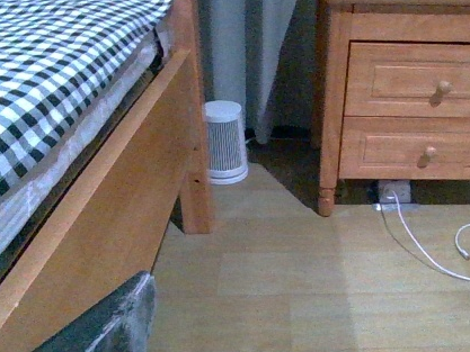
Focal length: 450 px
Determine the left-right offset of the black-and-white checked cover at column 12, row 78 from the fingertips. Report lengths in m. It's 0.232 m to the left.
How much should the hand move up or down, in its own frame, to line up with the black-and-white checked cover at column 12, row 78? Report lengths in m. The gripper should go 0.027 m down.
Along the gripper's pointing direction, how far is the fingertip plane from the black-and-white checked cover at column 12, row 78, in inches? The black-and-white checked cover at column 12, row 78 is 11.0 in ahead.
